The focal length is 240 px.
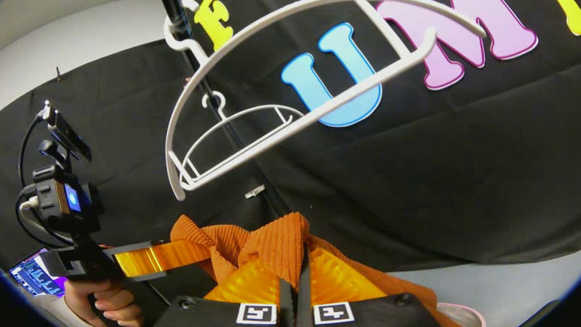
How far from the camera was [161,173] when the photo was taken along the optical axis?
962 millimetres

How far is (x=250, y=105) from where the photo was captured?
0.956 metres

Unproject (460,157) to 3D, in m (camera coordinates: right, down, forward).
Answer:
(0.493, -0.004, 0.535)

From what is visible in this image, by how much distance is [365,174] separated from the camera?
2.588 ft

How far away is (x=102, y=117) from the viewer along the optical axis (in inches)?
32.50

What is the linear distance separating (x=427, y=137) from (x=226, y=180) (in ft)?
2.962

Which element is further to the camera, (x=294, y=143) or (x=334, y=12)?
(x=294, y=143)

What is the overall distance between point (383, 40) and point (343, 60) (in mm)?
145

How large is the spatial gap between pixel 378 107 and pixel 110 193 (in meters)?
1.167

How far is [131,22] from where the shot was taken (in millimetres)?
1099

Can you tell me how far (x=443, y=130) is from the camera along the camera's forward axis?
20.91 inches

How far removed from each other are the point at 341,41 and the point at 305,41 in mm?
134

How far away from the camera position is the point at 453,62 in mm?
407

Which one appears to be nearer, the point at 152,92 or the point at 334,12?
the point at 334,12

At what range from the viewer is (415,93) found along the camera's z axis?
52.6cm

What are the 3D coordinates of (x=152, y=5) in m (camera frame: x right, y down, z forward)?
(-1.145, -1.406, 1.170)

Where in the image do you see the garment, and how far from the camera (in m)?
(276, 244), 0.131 m

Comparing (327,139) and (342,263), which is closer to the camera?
(342,263)
